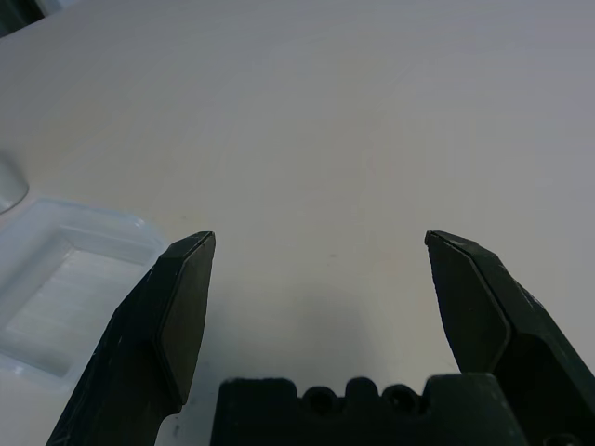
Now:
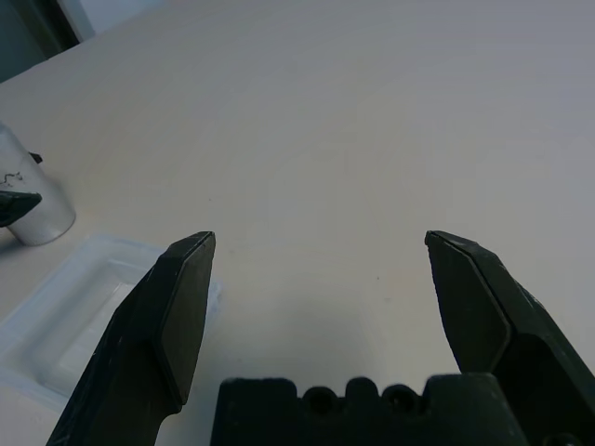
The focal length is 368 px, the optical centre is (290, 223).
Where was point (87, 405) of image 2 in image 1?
on the gripper
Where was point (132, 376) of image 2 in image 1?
on the gripper
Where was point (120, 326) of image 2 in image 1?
on the gripper
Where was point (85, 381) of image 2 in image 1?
on the gripper
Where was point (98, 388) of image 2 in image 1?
on the gripper
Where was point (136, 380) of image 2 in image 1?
on the gripper
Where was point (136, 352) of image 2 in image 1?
on the gripper
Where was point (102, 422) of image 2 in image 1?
on the gripper
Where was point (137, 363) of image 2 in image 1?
on the gripper
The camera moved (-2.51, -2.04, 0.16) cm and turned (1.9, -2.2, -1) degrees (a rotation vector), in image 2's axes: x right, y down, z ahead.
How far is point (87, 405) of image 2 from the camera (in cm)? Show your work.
In image 1: it moves with the camera, so can't triangulate
Depth by eye ≈ 6.4 cm
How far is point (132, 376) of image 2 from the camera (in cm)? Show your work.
In image 1: it moves with the camera, so can't triangulate
Depth by eye ≈ 7.4 cm
